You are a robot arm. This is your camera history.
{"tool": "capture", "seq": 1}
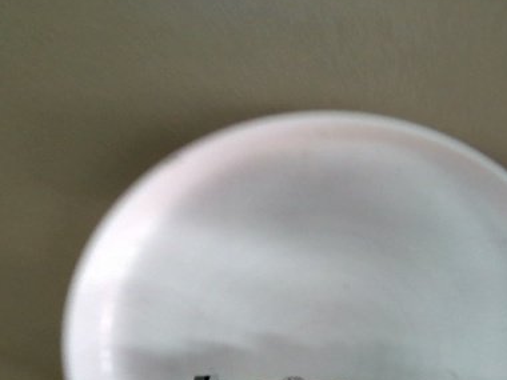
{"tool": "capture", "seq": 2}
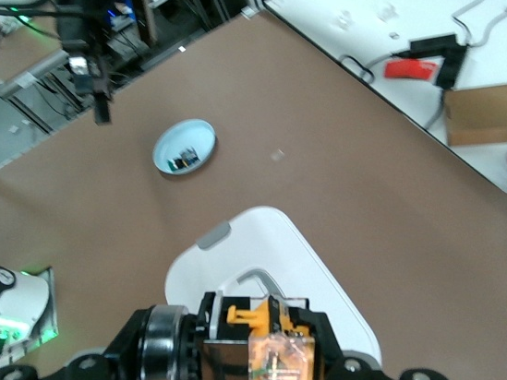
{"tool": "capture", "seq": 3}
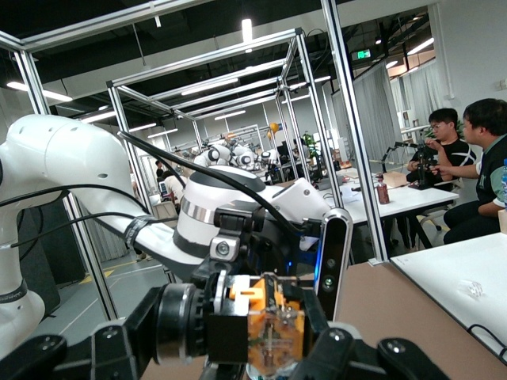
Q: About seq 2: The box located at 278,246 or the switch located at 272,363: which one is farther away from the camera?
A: The box sits farther back.
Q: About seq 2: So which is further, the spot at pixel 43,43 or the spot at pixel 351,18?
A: The spot at pixel 43,43 is further.
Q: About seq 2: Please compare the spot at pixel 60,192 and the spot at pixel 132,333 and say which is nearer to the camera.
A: That would be the spot at pixel 132,333.
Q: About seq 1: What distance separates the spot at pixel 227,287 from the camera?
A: Estimated at 7.5 inches.
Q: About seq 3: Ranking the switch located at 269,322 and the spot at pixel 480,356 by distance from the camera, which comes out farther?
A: The spot at pixel 480,356, I'd say.
